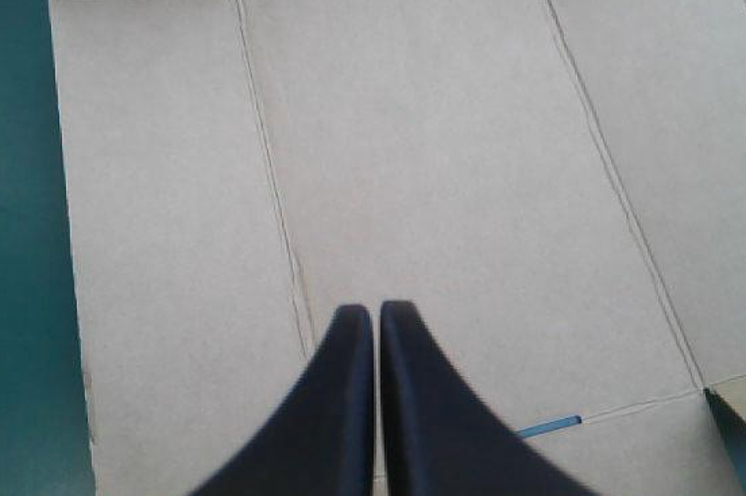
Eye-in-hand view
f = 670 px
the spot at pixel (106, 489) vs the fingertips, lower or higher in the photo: lower
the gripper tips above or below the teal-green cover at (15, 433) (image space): above
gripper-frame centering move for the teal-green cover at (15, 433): 16.7 cm to the left, 15.4 cm down
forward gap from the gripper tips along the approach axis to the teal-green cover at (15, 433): 15.5 cm
